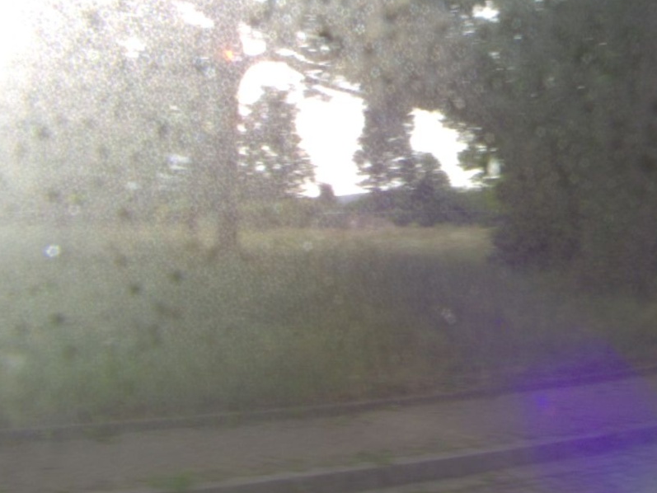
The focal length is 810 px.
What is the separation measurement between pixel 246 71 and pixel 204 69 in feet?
4.00

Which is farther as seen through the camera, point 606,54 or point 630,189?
point 630,189

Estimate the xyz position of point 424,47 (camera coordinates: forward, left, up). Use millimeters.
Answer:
(6433, -780, 1536)

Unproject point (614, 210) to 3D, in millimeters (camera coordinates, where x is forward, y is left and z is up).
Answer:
(11701, -4285, 514)

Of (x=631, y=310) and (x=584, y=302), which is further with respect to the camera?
(x=584, y=302)

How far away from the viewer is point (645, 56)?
1103cm

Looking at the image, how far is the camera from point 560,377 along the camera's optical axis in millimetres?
7159

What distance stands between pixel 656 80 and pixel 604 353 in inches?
200

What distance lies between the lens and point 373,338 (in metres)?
8.06

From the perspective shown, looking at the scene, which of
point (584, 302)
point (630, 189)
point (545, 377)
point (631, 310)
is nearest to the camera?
point (545, 377)

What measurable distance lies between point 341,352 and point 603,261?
584 centimetres

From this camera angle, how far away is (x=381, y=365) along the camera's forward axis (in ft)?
24.6

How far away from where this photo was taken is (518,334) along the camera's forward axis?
854 cm

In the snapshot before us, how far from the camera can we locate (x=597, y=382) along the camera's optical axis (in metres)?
7.15

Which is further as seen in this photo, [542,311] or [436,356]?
[542,311]

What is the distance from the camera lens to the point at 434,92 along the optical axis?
6.40 metres

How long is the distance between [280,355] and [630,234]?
6.55 metres

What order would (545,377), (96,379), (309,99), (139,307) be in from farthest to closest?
(309,99) → (139,307) → (545,377) → (96,379)

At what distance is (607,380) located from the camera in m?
7.21

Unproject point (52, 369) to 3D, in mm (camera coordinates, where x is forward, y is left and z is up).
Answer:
(6629, 2128, -924)

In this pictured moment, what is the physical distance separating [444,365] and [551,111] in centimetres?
612

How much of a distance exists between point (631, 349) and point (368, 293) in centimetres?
455

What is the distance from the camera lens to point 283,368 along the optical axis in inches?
279
